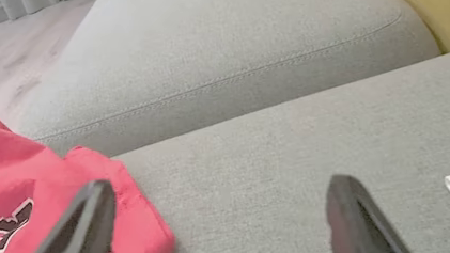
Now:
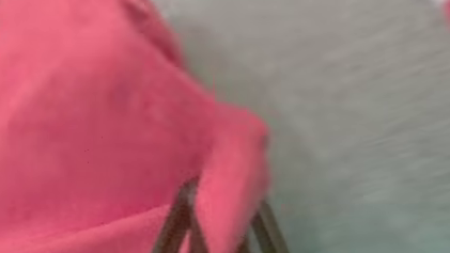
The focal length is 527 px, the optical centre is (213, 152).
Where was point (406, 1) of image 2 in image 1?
out of view
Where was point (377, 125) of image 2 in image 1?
out of view
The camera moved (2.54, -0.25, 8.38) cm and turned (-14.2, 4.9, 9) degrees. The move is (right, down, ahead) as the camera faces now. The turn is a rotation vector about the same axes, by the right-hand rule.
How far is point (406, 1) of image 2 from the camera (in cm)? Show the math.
Same point in image 1: out of view, so can't triangulate
Depth by eye ≈ 17.5 cm
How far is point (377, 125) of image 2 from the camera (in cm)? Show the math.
Same point in image 1: out of view, so can't triangulate
Depth by eye ≈ 14.6 cm
